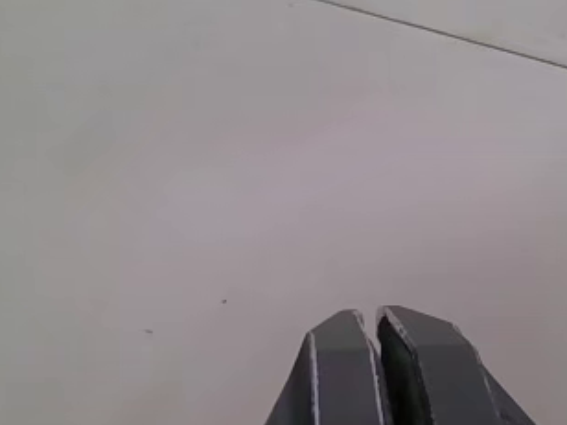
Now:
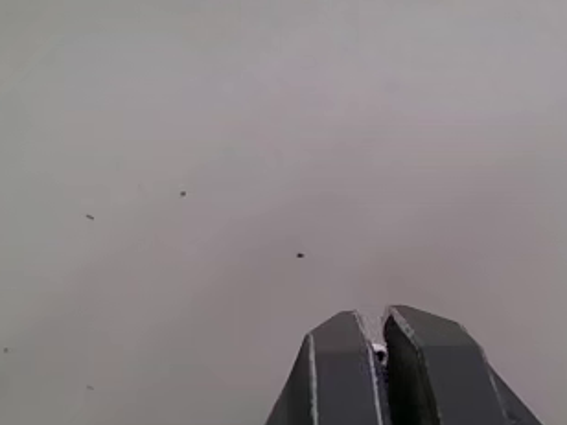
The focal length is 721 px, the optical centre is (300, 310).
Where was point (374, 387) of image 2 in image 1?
on the gripper
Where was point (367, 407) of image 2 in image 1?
on the gripper
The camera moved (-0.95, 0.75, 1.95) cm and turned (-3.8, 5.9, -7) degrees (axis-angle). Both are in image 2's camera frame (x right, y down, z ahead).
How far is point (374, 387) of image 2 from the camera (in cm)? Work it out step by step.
Same point in image 1: it moves with the camera, so can't triangulate
Depth ≈ 7.4 cm
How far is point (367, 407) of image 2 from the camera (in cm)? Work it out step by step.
Same point in image 1: it moves with the camera, so can't triangulate
Depth ≈ 7.1 cm
